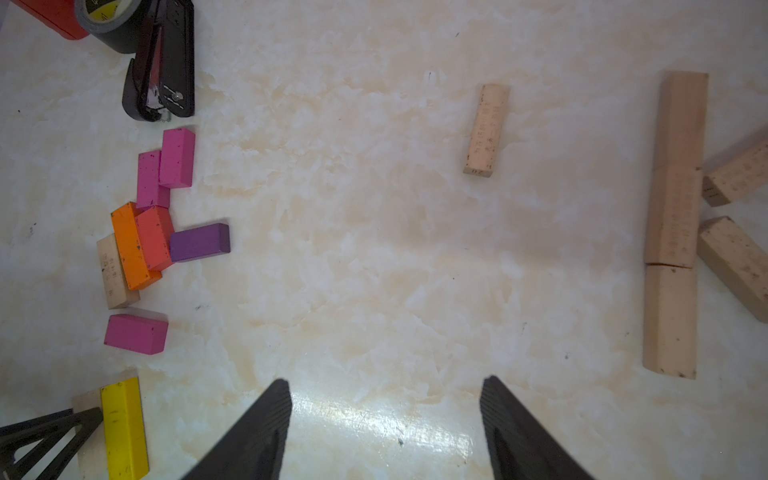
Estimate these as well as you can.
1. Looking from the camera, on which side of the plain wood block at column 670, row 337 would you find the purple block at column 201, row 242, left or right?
left
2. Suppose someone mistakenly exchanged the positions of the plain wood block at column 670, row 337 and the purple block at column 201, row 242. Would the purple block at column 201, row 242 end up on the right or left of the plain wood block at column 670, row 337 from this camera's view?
right
